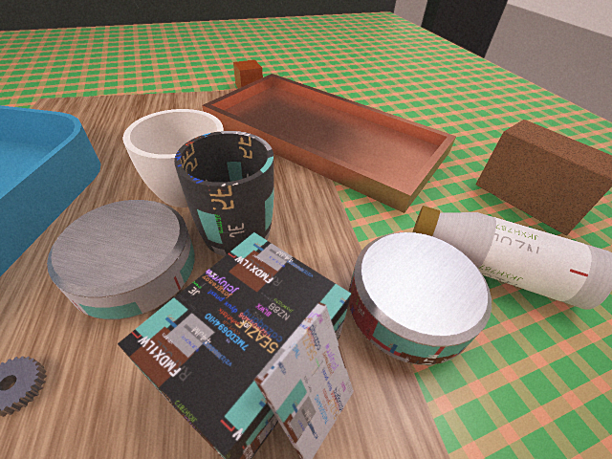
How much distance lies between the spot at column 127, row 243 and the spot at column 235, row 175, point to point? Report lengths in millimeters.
95 mm

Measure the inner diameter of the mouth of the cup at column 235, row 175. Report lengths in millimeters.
57 mm

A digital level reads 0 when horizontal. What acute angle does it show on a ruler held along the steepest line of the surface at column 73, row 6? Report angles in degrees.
90 deg

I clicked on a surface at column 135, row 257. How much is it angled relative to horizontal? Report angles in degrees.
0 deg

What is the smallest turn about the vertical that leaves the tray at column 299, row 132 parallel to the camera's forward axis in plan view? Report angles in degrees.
57 deg

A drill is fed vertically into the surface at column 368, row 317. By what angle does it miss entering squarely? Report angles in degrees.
89 deg

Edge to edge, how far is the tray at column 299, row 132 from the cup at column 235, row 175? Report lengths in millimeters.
79 mm

